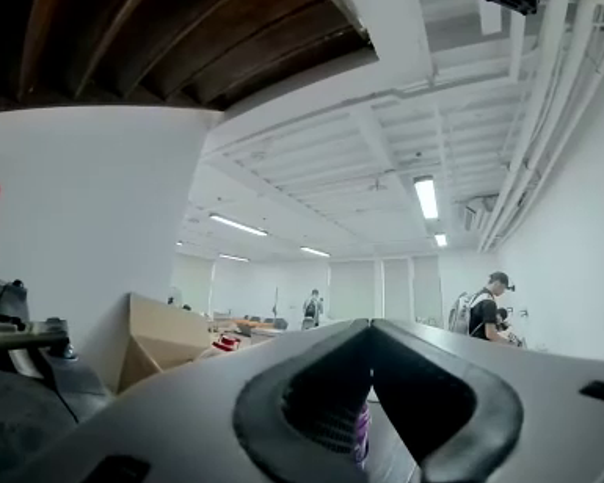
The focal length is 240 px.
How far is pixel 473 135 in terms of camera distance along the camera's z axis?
5.269ft

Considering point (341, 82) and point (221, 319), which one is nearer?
point (341, 82)

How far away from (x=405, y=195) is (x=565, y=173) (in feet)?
5.583

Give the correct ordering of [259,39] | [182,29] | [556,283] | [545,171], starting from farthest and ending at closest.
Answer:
[556,283] → [545,171] → [259,39] → [182,29]

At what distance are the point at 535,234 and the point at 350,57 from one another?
2965 millimetres

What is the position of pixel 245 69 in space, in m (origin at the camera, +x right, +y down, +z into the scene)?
(-0.371, -0.946, 1.165)

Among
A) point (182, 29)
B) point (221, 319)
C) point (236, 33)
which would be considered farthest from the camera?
point (221, 319)

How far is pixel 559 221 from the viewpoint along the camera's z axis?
55.67 inches

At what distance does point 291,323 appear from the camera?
545.8cm

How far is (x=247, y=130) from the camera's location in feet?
5.582

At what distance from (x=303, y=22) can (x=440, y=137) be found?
4.026 ft

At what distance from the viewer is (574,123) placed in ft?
2.399

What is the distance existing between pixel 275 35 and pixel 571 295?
304.6 cm

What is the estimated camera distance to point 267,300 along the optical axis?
18.808 feet

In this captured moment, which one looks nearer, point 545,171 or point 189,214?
point 545,171

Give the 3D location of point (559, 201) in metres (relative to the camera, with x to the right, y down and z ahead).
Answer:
(2.343, -0.292, 1.353)

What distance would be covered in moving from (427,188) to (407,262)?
3256mm

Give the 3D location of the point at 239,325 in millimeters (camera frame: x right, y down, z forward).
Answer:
(-1594, 2084, 6029)

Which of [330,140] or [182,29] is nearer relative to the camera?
[182,29]

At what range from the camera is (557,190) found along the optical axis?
134.4 centimetres

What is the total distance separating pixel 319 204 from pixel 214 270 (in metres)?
3.761

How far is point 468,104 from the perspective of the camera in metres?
1.296

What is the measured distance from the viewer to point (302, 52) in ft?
3.731
